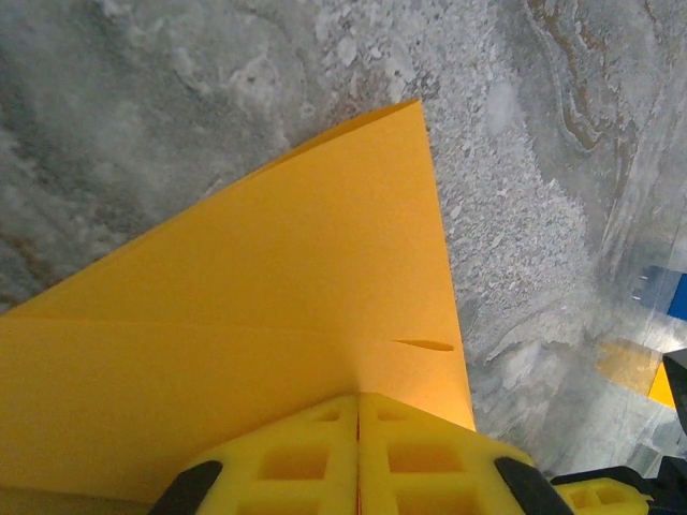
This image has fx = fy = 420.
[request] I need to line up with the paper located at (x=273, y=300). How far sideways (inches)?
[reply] left 0.6 inches
